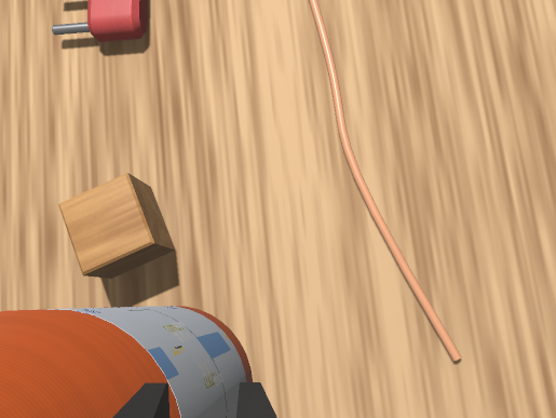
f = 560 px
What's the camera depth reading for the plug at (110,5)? 24.0cm.
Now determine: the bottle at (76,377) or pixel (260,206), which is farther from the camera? Pixel (260,206).
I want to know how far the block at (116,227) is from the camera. 20.9cm.
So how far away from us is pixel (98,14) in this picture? 24.0cm.
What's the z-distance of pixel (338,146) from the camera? 23.6cm.
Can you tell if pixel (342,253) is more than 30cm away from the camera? Nope.
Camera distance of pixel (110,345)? 11.3cm.
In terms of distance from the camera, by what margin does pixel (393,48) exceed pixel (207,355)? 7.2cm.
